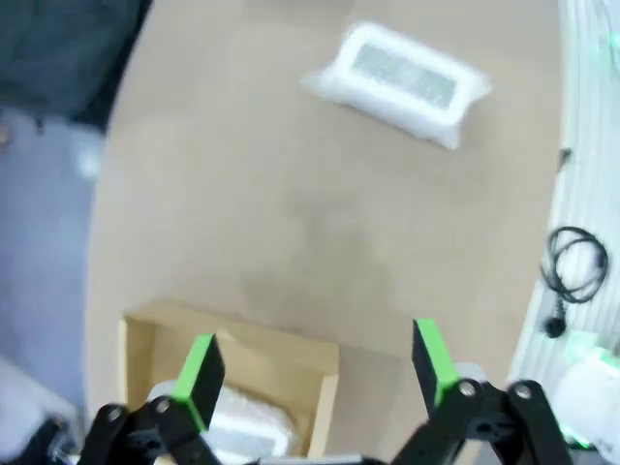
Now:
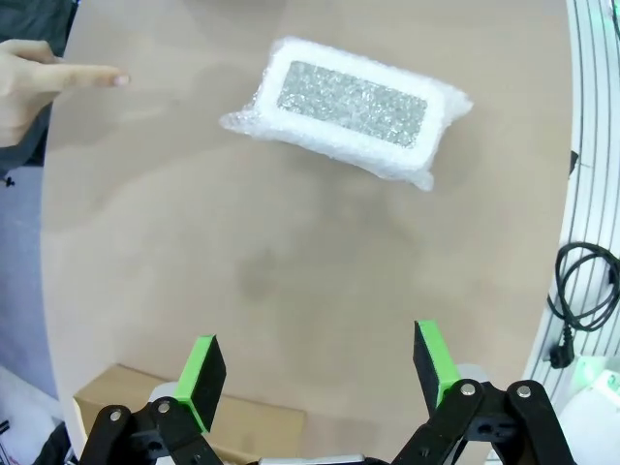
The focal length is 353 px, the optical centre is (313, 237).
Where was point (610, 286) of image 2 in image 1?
[598, 267]
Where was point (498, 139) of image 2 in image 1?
[505, 121]
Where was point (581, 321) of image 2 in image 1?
[572, 294]
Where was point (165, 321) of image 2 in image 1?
[218, 251]
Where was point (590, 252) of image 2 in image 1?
[579, 236]
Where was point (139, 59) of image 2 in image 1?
[221, 30]
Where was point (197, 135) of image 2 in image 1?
[270, 94]
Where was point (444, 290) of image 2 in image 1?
[463, 233]
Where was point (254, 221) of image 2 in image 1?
[314, 165]
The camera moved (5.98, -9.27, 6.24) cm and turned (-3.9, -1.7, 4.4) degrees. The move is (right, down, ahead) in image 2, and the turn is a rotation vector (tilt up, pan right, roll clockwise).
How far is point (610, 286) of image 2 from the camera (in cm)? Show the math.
In image 1: (598, 267)
Lens distortion: too large to triangulate
Depth by eye ≈ 41.5 cm
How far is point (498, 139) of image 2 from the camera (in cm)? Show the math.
In image 1: (505, 121)
Lens distortion: too large to triangulate
Depth by eye ≈ 29.0 cm
